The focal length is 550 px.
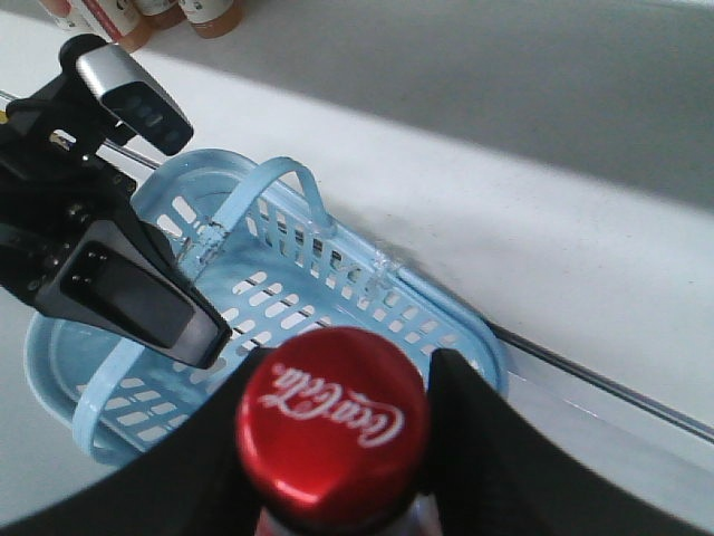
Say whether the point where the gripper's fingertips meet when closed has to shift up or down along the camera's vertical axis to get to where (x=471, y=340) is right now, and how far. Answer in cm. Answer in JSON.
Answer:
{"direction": "down", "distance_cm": 2.7}

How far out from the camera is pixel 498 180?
17.65 inches

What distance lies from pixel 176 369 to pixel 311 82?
33.2 cm

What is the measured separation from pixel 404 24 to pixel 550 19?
6.06 inches

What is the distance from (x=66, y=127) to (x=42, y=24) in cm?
66.5

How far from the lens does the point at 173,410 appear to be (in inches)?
15.89

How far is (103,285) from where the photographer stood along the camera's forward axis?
24.6 centimetres

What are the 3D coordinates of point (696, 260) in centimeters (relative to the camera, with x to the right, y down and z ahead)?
(22.2, 0.6, 36.3)

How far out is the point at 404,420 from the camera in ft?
0.271

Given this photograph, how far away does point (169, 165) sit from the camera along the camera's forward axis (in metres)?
0.374

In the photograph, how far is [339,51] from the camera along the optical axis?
24.01 inches

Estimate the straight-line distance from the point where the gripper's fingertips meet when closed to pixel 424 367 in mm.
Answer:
287

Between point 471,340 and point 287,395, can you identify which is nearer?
point 287,395

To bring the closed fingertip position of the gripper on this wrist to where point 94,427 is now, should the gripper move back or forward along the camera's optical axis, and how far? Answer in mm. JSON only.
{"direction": "forward", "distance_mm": 138}

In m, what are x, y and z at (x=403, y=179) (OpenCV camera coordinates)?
(0.040, -0.063, 0.479)

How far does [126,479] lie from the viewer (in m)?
0.069

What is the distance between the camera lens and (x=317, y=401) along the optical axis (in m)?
0.081

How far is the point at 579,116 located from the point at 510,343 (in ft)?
0.700

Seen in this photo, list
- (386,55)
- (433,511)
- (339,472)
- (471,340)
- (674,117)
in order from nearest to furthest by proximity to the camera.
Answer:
1. (339,472)
2. (433,511)
3. (471,340)
4. (674,117)
5. (386,55)

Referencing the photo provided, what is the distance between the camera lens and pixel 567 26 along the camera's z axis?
20.74 inches

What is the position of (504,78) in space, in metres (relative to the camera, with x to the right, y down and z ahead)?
(0.137, -0.161, 0.513)

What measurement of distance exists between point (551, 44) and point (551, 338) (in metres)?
0.303

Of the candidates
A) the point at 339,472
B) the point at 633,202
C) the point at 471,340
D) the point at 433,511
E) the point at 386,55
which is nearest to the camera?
the point at 339,472

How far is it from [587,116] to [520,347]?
0.215 meters

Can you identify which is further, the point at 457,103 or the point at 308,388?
the point at 457,103

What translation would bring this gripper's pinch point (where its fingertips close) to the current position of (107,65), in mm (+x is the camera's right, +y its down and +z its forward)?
(-115, -116, 135)

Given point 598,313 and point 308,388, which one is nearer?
point 308,388
